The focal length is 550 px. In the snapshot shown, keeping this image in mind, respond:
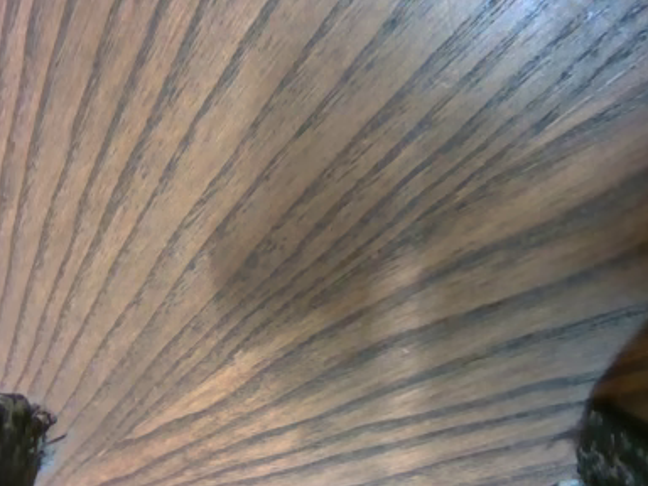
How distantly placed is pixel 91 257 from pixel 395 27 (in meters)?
0.114

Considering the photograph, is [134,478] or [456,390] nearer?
[456,390]

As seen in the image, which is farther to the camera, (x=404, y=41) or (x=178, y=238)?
(x=178, y=238)

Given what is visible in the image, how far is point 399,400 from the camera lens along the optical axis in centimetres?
12.0

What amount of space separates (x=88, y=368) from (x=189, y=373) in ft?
0.177

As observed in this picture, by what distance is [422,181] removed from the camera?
9.4 centimetres

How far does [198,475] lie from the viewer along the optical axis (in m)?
0.183

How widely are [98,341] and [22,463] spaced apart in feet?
0.309

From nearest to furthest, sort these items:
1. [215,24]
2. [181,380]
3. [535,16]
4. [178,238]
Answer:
[535,16]
[215,24]
[178,238]
[181,380]

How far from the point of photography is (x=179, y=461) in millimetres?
185

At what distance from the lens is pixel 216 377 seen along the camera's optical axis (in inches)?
5.97

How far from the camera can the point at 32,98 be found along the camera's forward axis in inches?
5.53

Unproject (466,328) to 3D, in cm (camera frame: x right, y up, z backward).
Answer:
(2.6, -1.6, -10.2)

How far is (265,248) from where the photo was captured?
4.75 inches

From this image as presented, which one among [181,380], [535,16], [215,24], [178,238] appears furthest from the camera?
[181,380]

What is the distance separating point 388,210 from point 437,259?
12 millimetres

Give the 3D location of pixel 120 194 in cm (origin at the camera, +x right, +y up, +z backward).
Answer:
(-5.2, 1.2, -13.9)

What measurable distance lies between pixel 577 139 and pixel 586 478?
0.194ft

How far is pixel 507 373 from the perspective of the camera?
10.2 cm

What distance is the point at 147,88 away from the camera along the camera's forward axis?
0.385 feet

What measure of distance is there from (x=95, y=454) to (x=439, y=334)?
0.175 meters

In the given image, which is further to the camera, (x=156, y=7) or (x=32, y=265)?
(x=32, y=265)

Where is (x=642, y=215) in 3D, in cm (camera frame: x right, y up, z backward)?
(4.6, 0.4, -7.9)
